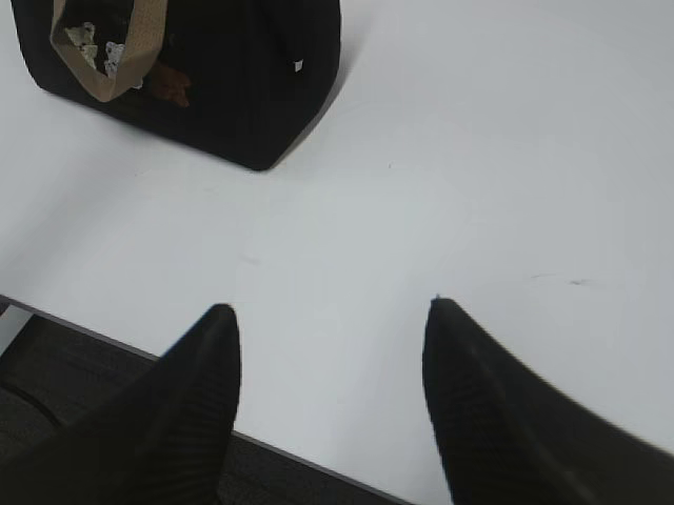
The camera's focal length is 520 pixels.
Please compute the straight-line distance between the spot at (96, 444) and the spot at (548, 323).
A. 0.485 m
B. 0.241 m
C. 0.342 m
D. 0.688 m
C

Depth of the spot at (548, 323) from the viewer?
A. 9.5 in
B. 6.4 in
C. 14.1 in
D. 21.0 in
C

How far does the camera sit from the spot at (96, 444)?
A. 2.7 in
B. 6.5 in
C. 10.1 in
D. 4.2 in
A

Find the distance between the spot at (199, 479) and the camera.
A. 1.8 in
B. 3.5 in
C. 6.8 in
B

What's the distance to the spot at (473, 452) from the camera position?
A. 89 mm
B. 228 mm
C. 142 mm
A

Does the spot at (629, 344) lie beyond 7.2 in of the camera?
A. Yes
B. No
A

